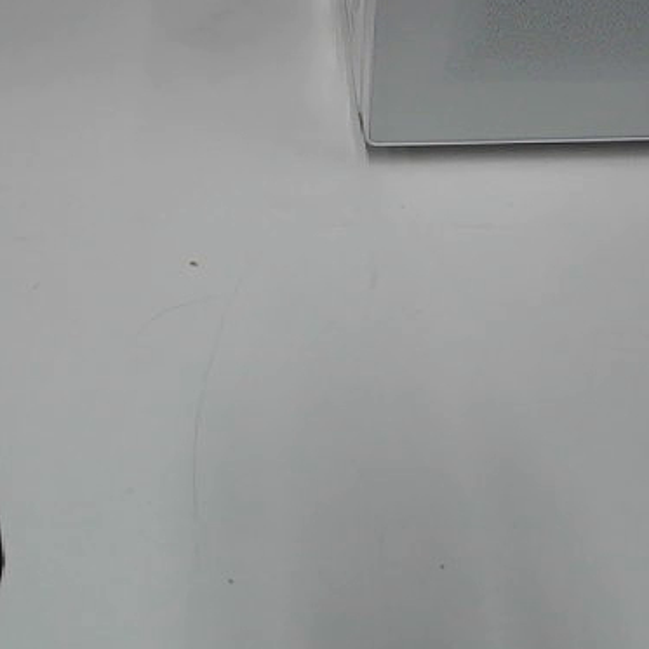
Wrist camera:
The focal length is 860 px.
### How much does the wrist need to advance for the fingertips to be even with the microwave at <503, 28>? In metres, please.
0.400

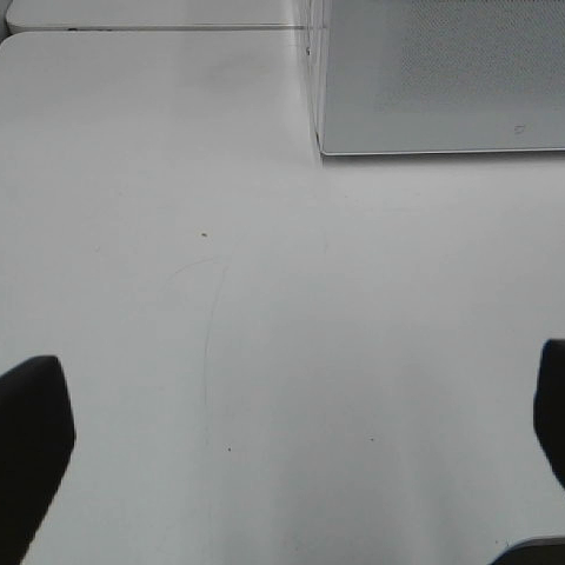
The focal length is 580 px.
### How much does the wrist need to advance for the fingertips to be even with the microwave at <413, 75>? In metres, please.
0.401

